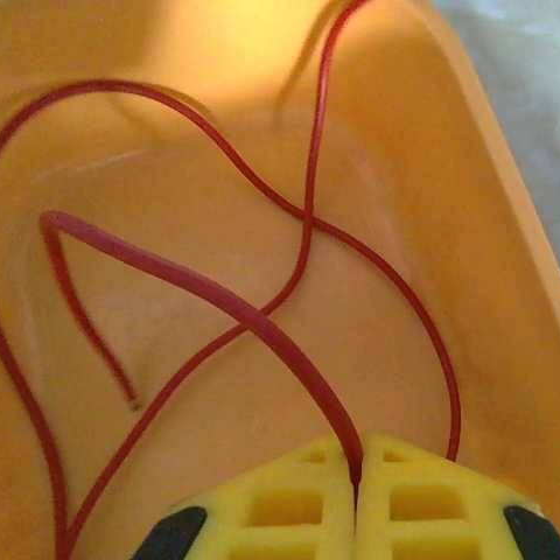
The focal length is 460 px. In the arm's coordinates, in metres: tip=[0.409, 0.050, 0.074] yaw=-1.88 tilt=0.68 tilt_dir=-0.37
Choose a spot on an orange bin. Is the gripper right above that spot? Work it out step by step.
Orange bin: pixel (419, 175)
Going straight down, the gripper lands at: (340, 432)
Offset right in the picture ≈ 0.023 m
Offset up in the picture ≈ 0.079 m
Picture right, in the arm's axes = (cos(yaw), sin(yaw)) = (cos(-1.88), sin(-1.88)) = (-0.304, -0.953)
Picture up, in the arm's axes = (-sin(yaw), cos(yaw)) = (0.953, -0.304)
Move = offset right · picture right + offset up · picture up = 0.023 · (-0.304, -0.953) + 0.079 · (0.953, -0.304) = (0.068, -0.046) m
New position = tip + move = (0.409, 0.050) + (0.068, -0.046) = (0.477, 0.004) m
Length of the move = √(0.068² + (-0.046)²) = 0.082 m
Lined up (within 0.02 m)? 0.082 ≥ 0.02, so no
